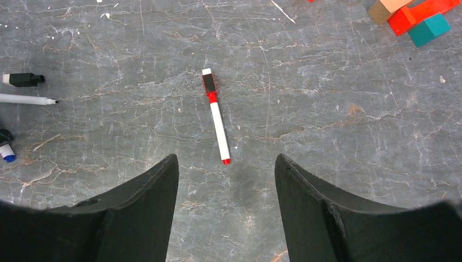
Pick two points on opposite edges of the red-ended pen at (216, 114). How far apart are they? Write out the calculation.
Actual size ~ 11.3 cm
Opposite edges: (206, 68), (227, 164)
Apparent size = sqrt((227 - 206)**2 + (164 - 68)**2) = 98 px
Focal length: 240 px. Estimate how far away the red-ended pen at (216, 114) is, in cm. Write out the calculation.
Distance from the camera = focal length * actual size / apparent size = 240 * 11.3 / 98 = 27.7 cm
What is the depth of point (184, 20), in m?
0.299
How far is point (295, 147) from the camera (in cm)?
27.3
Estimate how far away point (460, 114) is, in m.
0.287
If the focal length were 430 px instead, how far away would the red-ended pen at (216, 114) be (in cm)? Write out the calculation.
Distance from the camera = focal length * actual size / apparent size = 430 * 11.3 / 98 = 49.6 cm
